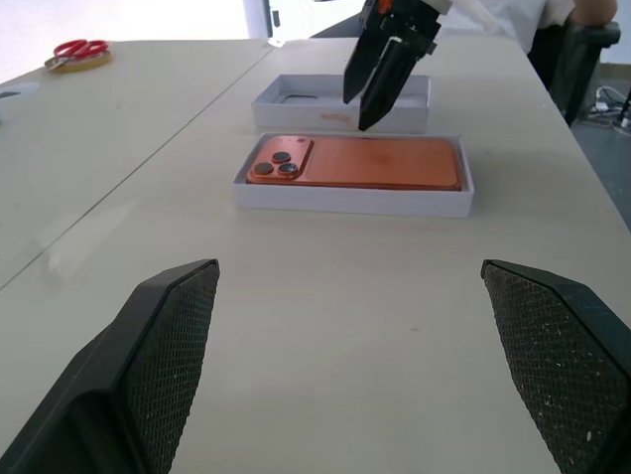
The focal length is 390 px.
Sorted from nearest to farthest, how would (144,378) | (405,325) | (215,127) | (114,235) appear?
1. (144,378)
2. (405,325)
3. (114,235)
4. (215,127)

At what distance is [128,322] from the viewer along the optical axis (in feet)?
0.22

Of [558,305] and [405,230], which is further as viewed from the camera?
[405,230]

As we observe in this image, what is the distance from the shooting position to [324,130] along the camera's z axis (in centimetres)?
40.1

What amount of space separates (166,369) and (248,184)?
0.746ft

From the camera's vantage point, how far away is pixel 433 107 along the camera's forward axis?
42.1 cm

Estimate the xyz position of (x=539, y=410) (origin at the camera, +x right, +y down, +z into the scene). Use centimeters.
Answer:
(4.5, 3.5, 7.8)

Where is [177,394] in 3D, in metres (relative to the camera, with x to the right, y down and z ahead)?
(-0.026, 0.030, 0.073)

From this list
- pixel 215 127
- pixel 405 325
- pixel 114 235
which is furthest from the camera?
pixel 215 127

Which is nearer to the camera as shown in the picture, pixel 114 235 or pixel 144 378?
pixel 144 378

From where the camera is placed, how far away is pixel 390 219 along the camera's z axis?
28.2 centimetres

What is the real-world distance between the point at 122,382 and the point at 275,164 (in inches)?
10.24

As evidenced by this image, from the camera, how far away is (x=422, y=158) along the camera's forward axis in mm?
295

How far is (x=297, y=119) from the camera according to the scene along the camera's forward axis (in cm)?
40.3

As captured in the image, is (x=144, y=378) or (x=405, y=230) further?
(x=405, y=230)

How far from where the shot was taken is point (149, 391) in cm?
6.3

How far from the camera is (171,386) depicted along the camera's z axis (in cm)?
7.1

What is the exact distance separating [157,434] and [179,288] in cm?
2.6

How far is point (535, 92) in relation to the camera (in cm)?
44.4

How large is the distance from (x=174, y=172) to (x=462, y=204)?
249mm

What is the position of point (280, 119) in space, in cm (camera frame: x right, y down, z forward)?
(-3.7, -12.2, 40.8)

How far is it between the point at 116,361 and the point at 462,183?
265mm

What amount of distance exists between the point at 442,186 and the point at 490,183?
2.55 inches
